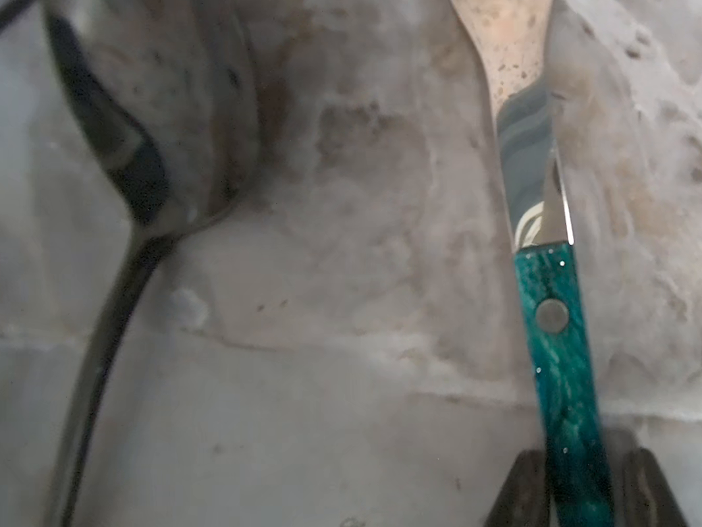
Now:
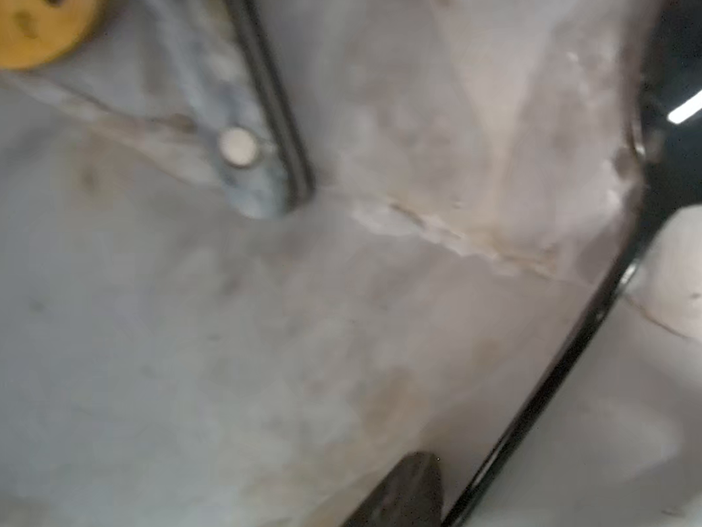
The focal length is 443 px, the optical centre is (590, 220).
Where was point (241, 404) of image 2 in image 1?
out of view
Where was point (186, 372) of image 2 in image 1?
out of view
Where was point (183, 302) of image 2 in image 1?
out of view
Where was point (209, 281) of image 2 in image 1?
out of view
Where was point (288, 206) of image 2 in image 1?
out of view
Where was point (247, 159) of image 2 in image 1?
out of view
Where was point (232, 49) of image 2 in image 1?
out of view
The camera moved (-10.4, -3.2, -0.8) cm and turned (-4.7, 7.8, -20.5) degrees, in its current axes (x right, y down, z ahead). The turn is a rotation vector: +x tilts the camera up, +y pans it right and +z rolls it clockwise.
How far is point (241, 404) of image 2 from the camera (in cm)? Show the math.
Same point in image 1: out of view, so can't triangulate
Depth ≈ 9.0 cm
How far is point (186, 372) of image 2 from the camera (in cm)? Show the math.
Same point in image 1: out of view, so can't triangulate
Depth ≈ 8.8 cm
